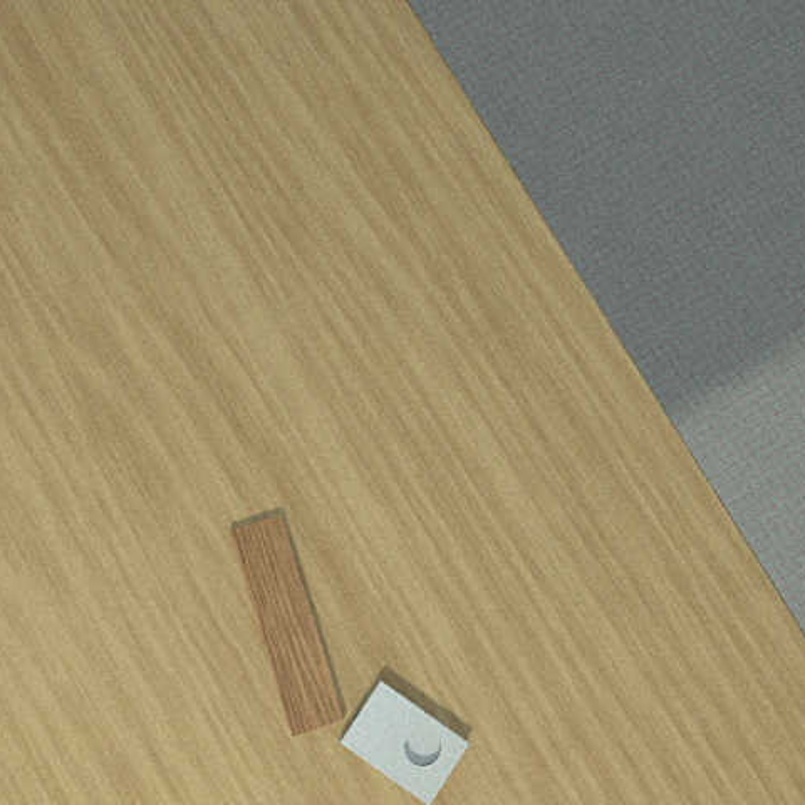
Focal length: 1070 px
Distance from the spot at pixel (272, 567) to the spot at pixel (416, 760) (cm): 14.9 cm
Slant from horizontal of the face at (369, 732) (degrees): 0°
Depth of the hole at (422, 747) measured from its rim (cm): 0.6 cm
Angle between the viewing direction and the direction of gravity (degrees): 11°
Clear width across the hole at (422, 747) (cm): 2.3 cm
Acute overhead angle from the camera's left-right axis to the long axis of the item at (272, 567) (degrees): 72°
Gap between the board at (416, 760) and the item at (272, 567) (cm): 0.5 cm
